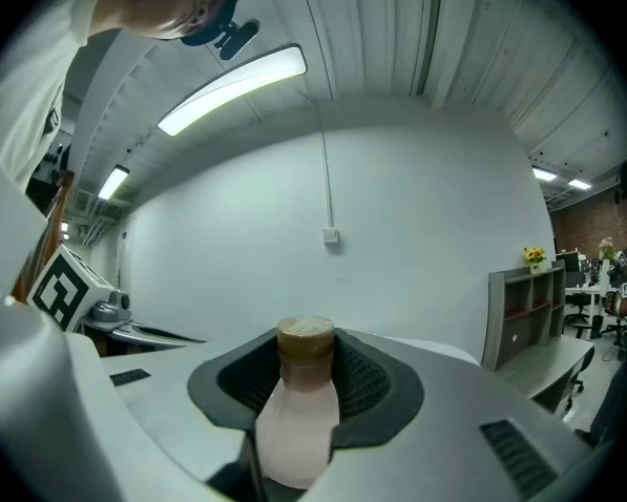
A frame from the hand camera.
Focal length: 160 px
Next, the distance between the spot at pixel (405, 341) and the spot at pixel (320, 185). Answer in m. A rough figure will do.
1.09 m
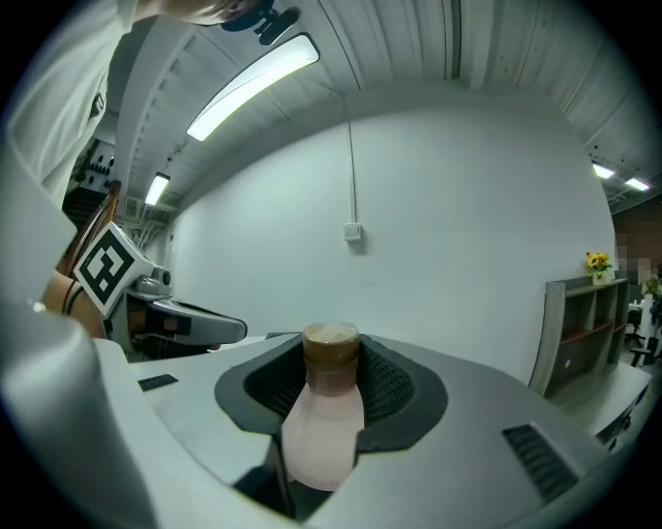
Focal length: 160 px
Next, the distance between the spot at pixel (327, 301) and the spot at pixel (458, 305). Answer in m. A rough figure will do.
0.68 m
